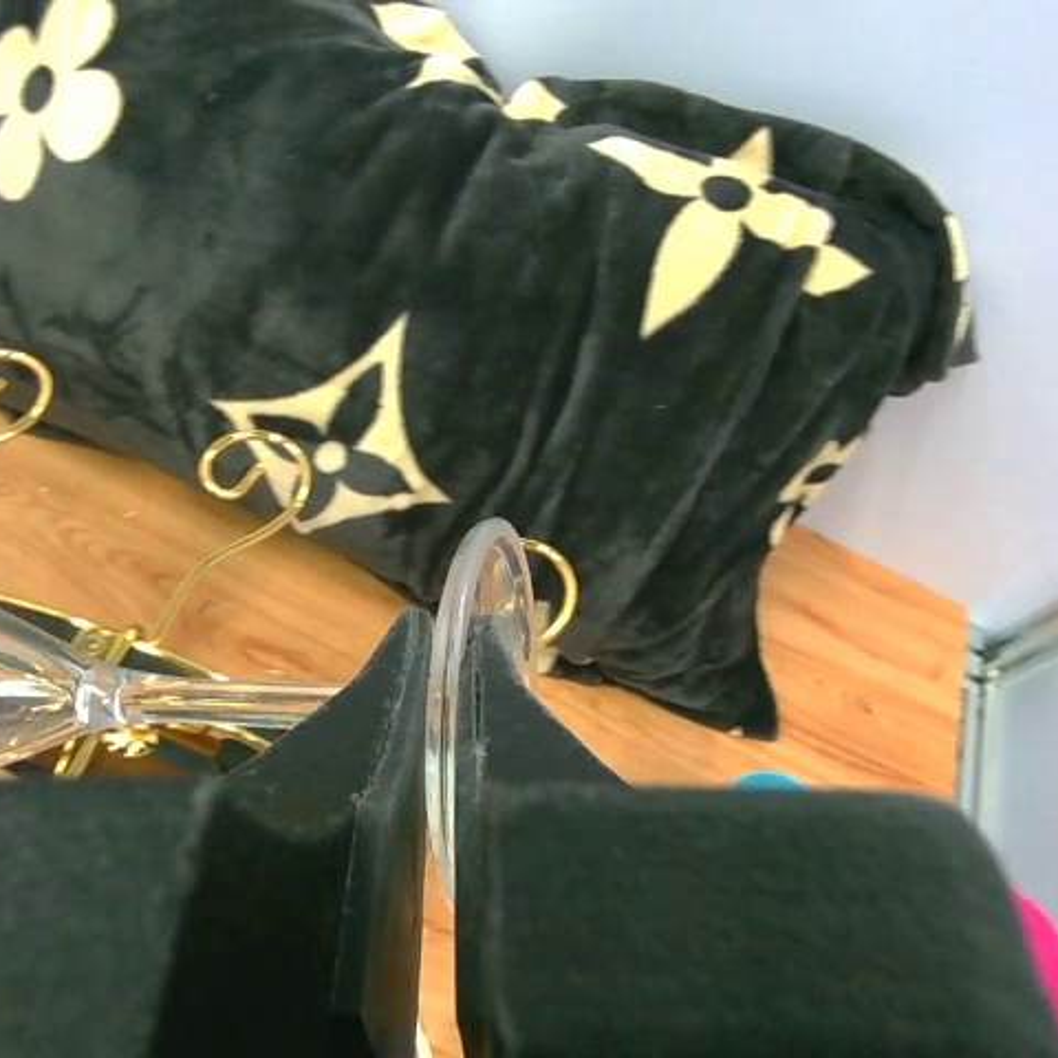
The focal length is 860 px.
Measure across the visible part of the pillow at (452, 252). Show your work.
Actual size ≈ 31.9 cm
Opposite edges: (339, 548), (515, 92)
Size in the image = √((515 - 339)² + (548 - 92)²) = 489 px
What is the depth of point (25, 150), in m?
0.48
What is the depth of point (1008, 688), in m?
0.78
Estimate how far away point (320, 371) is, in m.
0.47
